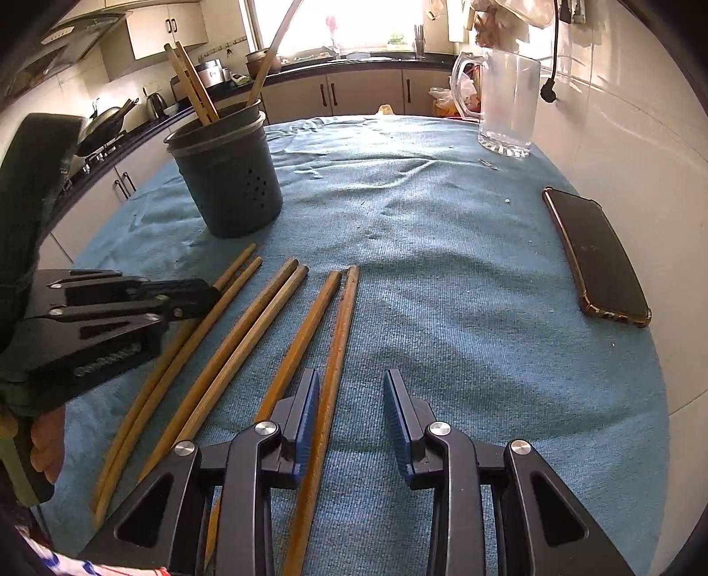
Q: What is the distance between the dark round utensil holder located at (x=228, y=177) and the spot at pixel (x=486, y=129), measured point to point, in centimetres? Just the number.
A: 34
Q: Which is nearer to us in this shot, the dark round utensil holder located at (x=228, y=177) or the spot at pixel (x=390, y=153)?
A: dark round utensil holder located at (x=228, y=177)
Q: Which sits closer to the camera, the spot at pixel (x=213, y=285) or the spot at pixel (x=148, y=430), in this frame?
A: spot at pixel (x=148, y=430)
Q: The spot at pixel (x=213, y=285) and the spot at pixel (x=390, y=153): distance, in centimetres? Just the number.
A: 24
